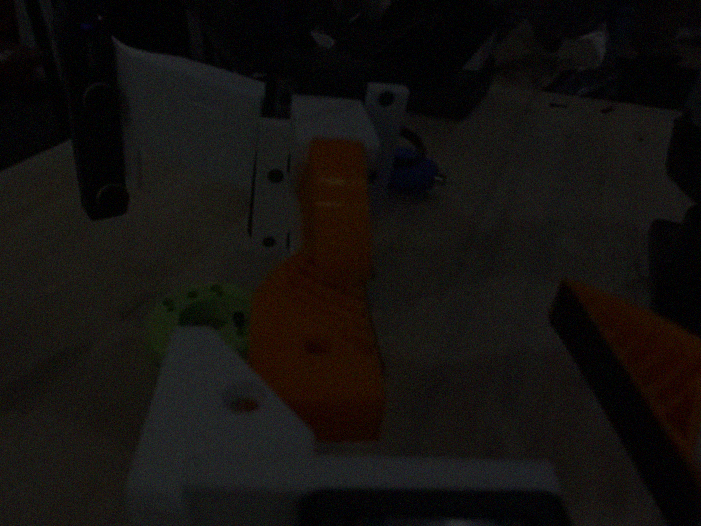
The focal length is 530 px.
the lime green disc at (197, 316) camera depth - 0.41 metres
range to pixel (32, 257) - 0.48 metres
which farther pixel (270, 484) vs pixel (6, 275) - pixel (6, 275)
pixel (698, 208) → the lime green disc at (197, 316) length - 0.38 metres
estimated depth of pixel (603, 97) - 1.52 metres
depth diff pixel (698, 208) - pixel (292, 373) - 0.27 metres
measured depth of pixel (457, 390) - 0.38 metres
